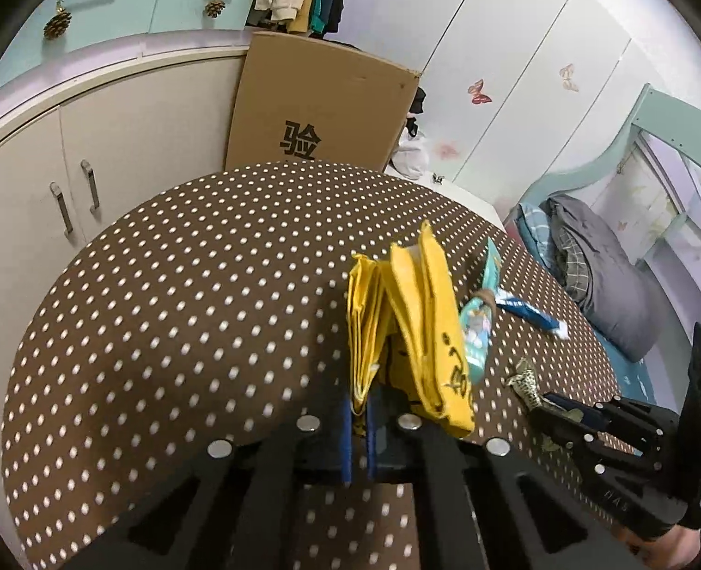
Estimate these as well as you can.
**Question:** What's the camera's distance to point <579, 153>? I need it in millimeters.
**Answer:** 1006 mm.

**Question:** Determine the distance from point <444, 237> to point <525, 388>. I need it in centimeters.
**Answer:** 16.1 cm.

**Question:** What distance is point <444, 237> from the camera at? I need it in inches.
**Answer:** 10.5 in.

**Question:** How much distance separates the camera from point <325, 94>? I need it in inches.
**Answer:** 22.6 in.

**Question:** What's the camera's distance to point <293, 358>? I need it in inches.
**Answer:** 5.4 in.

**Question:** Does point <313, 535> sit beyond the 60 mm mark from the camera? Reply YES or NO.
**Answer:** YES.

